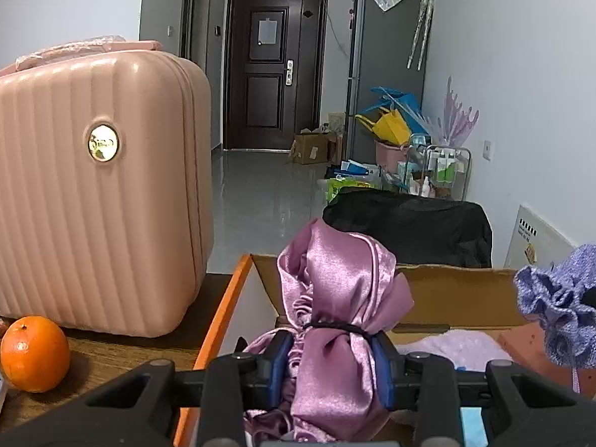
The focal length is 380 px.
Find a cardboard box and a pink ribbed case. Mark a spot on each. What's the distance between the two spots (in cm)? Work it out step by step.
Cardboard box: at (310, 147), depth ~ 394.1 cm
Pink ribbed case: at (59, 234), depth ~ 23.4 cm
Difference in the image plane ~ 105.7 cm
Depth difference = 394.1 - 23.4 = 370.7 cm
Straight-line distance = sqrt(difference in the image plane**2 + depth difference**2) = sqrt(105.7**2 + 370.7**2) = 385.5 cm
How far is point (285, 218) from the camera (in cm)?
265.2
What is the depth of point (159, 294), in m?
0.265
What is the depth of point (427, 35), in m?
2.421
